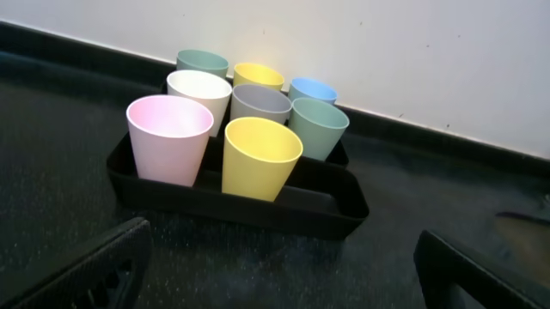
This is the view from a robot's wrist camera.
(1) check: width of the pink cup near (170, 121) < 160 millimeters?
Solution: yes
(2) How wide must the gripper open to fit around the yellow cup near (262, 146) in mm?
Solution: 70 millimeters
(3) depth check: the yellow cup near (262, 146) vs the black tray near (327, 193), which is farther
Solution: the black tray
